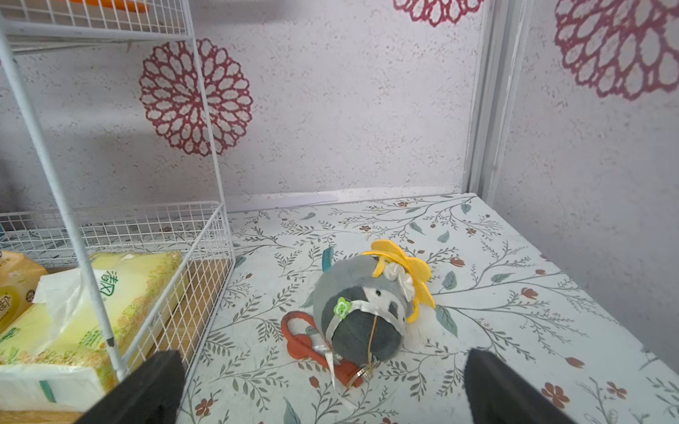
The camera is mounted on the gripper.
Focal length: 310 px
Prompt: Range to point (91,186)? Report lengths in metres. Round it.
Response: 0.50 m.

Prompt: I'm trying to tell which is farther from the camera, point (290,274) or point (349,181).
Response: Point (349,181).

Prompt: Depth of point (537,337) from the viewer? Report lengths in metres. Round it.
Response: 0.29 m.

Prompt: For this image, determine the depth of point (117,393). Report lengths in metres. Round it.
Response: 0.07 m.

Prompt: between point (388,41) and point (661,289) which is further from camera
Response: Point (388,41).

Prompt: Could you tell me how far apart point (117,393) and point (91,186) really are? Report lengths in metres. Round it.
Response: 0.58 m.

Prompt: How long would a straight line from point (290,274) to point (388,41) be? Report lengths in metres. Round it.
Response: 0.35 m.

